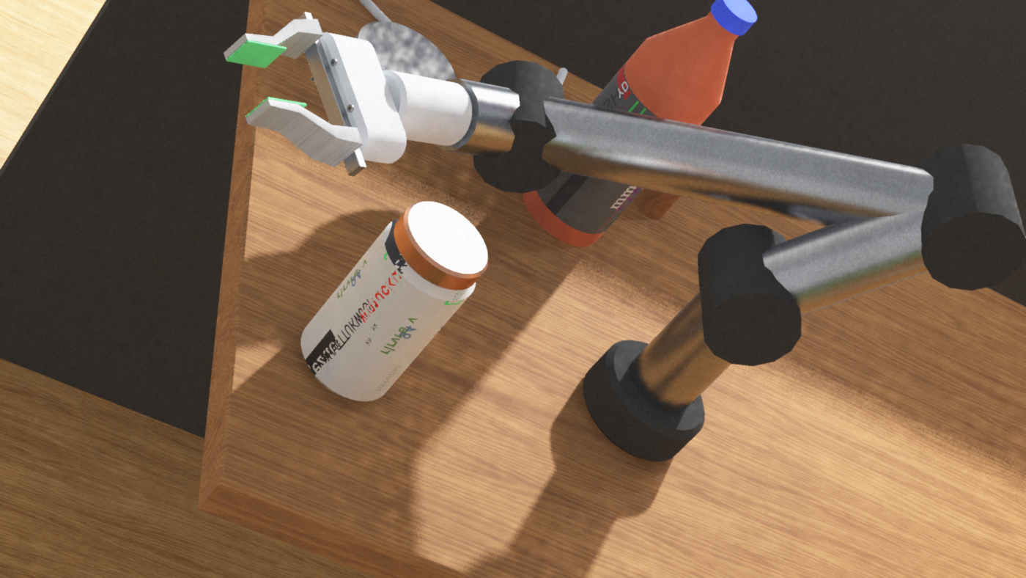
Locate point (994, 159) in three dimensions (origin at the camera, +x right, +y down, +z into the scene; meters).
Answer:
(0.305, -0.082, 1.293)

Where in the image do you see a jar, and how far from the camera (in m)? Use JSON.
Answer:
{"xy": [394, 301], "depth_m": 1.194}

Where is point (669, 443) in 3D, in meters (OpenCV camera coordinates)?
(0.105, 0.103, 1.371)

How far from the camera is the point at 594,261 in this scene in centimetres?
151.0

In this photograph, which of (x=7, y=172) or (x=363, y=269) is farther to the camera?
(x=7, y=172)

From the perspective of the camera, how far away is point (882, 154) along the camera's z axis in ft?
6.933

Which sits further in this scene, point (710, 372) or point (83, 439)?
point (83, 439)

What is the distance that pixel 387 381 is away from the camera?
124.3 cm

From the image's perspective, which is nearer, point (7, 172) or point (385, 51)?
point (385, 51)

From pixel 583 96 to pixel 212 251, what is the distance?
648mm

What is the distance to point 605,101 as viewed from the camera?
57.12 inches

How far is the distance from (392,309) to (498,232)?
278 millimetres

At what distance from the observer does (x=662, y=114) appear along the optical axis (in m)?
1.425

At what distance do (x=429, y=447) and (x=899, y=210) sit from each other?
330 mm

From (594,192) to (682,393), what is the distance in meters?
0.185

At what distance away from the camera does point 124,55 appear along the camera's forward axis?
1.994m

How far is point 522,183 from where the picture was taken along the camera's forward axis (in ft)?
4.614

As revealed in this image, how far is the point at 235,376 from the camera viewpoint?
3.965ft
